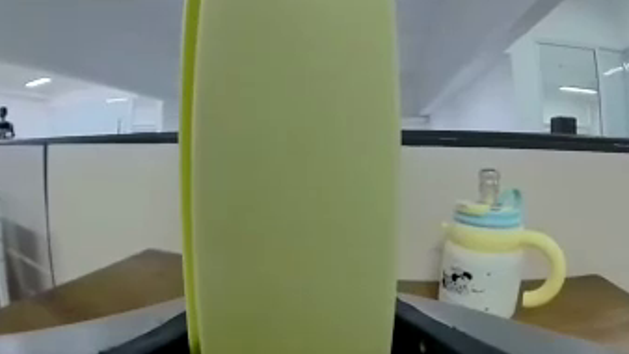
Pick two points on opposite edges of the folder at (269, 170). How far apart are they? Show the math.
True size: about 5.3 cm
Endpoints: (181, 170), (399, 170)
Size in pixels = 399 - 181 = 218 px
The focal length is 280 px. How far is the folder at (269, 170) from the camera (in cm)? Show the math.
Distance from the camera = focal length * true size / size in pixels = 280 * 5.3 / 218 = 6.8 cm
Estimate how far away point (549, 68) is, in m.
2.52
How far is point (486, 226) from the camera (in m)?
0.34
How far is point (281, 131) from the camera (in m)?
0.06
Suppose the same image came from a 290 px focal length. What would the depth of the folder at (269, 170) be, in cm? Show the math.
Distance from the camera = focal length * true size / size in pixels = 290 * 5.3 / 218 = 7.1 cm
